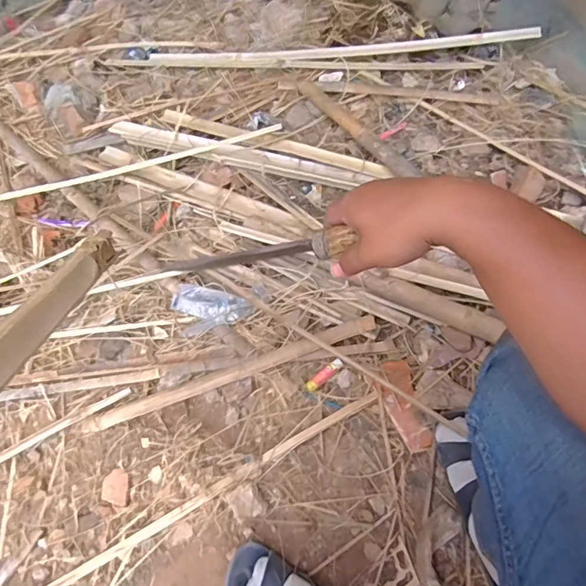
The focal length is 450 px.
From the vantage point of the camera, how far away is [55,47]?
1.135 m

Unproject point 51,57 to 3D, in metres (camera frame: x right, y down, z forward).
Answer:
(-0.594, -0.580, 1.100)

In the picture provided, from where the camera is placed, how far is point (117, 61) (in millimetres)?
1102

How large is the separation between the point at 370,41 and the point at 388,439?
3.047 feet

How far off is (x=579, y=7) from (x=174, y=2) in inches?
37.92

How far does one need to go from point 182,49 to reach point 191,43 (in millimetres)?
27

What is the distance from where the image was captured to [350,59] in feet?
3.480

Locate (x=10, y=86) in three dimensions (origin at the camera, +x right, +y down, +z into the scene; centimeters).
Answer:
(-64.6, -47.1, 102.1)

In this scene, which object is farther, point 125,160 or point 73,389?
point 125,160

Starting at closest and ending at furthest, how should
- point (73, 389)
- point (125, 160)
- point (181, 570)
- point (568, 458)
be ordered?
point (568, 458) → point (181, 570) → point (73, 389) → point (125, 160)

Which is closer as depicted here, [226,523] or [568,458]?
[568,458]

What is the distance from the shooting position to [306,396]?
78.0cm

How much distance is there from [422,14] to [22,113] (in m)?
0.971

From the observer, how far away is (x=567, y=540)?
0.340 metres

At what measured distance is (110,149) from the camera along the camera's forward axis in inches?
39.51

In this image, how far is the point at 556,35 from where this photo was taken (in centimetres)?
95.0

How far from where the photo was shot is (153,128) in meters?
0.978

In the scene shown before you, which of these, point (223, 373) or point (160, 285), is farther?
point (160, 285)

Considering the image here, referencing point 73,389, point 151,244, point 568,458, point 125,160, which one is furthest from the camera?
point 125,160

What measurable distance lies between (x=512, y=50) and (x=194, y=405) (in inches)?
40.54

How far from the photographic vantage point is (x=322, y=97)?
973 millimetres

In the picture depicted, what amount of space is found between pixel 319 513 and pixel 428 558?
167mm

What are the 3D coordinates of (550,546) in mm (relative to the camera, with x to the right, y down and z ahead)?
(200, 197, 347)
